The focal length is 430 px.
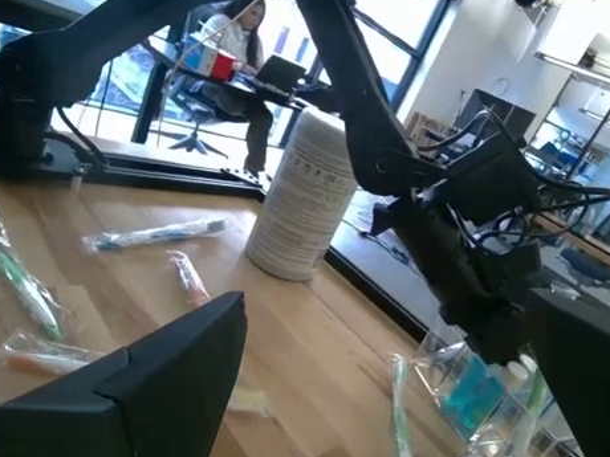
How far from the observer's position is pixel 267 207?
58.9 cm

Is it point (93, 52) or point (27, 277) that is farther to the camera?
point (93, 52)

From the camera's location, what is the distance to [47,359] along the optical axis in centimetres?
33.5

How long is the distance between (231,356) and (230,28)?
317.2 cm

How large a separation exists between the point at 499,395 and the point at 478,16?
17.425ft

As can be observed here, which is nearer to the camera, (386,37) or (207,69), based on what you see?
(207,69)

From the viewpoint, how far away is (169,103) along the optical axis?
10.097 feet

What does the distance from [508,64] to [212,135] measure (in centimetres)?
378.6

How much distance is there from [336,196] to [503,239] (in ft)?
0.733

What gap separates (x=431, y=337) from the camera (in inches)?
21.77

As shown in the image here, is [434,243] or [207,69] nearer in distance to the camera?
[434,243]

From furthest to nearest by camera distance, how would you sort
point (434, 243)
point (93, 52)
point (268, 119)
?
1. point (268, 119)
2. point (93, 52)
3. point (434, 243)

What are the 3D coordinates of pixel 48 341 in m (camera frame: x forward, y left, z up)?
(0.353, 0.197, -0.087)

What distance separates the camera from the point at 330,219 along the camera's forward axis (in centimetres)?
57.8

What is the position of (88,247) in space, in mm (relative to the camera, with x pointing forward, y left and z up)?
(482, 228, -20)

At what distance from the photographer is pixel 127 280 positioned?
0.458 m

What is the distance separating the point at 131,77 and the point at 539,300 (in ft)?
11.098

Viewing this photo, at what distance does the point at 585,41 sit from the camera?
4443mm

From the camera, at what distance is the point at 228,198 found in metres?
0.767

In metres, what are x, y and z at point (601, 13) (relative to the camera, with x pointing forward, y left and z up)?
(4.313, -3.216, 2.343)

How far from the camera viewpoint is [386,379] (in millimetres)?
473

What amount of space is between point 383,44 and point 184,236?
4718 millimetres

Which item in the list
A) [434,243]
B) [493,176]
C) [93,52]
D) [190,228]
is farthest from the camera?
[190,228]
